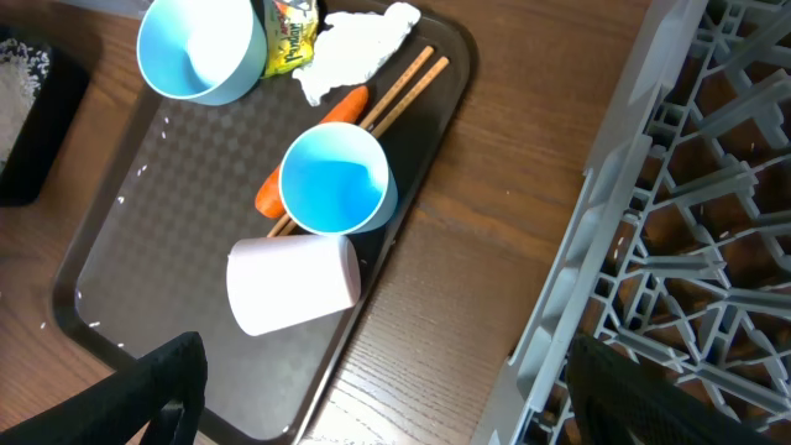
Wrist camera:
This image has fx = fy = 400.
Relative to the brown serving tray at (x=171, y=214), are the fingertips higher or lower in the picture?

lower

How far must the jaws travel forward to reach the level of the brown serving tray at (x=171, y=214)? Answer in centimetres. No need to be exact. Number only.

28

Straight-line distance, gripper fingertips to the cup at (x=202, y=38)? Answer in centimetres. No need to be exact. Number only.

41

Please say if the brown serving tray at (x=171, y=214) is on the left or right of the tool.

left

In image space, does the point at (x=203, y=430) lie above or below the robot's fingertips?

below

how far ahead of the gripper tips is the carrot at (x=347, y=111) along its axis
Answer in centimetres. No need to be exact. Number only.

27

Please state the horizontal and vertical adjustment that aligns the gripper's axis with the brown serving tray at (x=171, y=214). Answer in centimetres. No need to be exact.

22 left; 8 down

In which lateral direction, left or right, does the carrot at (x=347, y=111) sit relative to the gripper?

left

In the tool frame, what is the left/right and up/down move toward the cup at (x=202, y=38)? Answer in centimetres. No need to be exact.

19 left; 7 up

